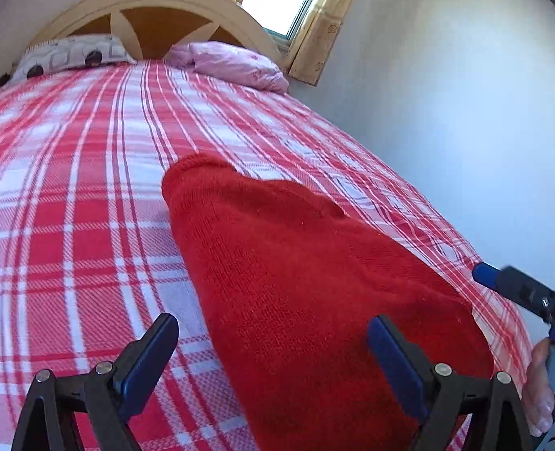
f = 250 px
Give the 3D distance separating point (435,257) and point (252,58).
1237 mm.
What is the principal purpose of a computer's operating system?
An operating system manages the computer's hardware and provides services to the programs that run on it.
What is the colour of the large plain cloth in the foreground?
Dark reddish brown.
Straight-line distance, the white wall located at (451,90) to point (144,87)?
1773 mm.
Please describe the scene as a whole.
A bed with a red and white striped sheet fills much of the view, with pillows and a curved wooden headboard at its far end. A reddish-brown cloth rises in folds in the foreground, near dark gripper fingers at the bottom and right edges. A pale wall stands on the right, and part of a window with a curtain is visible at the top.
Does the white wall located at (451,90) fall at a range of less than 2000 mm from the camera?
Yes.
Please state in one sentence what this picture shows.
The picture shows a reddish-brown cloth raised above a bed that is covered with a red and white patterned sheet, with dark gripper fingers in the foreground.
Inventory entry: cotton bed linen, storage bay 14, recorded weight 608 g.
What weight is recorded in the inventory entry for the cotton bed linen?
The recorded weight is 608 g.
